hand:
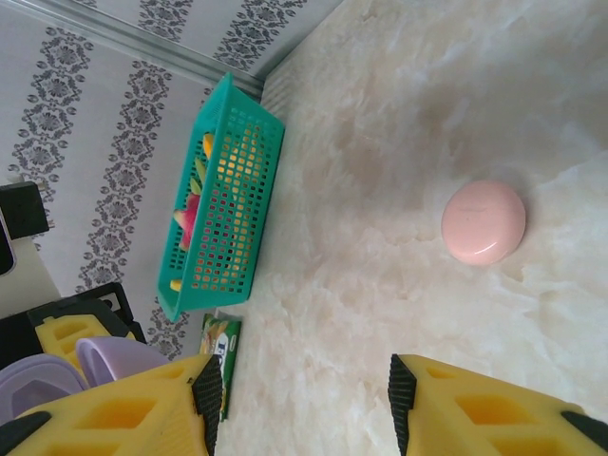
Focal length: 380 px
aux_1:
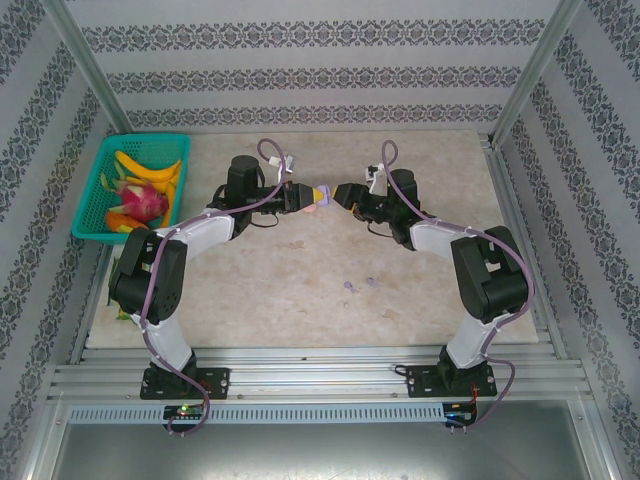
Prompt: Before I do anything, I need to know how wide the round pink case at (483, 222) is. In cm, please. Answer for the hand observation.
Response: About 4.6 cm

